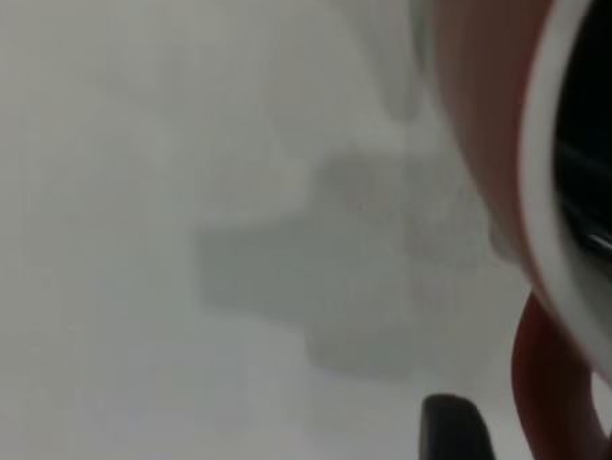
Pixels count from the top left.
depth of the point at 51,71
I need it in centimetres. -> 19.3 cm
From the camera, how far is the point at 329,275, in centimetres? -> 21.0 cm
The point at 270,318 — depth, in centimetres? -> 21.8 cm
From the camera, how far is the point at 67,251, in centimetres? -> 21.4 cm
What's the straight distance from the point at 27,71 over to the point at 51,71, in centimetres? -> 0.5 cm
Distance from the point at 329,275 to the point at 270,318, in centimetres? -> 2.1 cm
